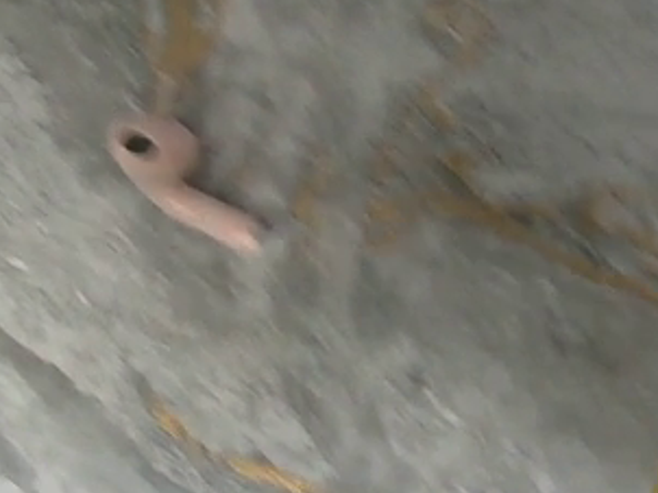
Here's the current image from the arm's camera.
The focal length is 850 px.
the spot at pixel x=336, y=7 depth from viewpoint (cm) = 14.7
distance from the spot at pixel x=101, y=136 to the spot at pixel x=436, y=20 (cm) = 6.5
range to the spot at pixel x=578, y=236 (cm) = 14.4
